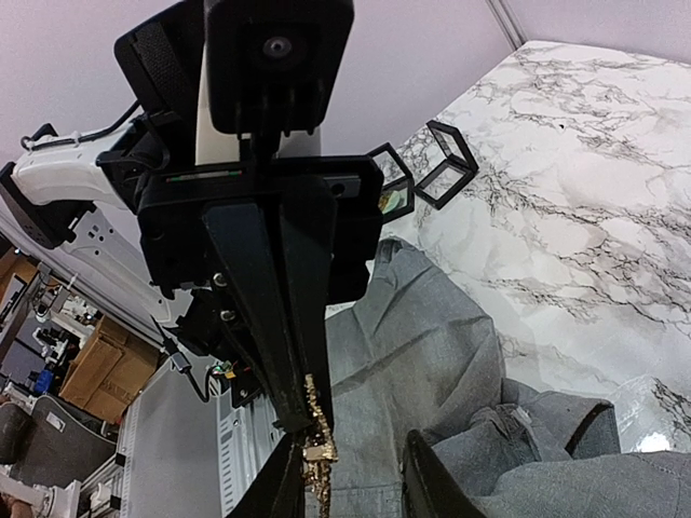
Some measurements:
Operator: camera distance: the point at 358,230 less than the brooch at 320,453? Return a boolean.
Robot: false
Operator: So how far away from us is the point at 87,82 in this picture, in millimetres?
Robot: 475
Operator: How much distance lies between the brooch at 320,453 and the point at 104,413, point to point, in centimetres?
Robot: 102.5
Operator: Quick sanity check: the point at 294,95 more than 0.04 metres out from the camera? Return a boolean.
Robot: true
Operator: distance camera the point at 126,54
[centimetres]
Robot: 15.0
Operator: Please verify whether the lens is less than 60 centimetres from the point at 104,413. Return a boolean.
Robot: false
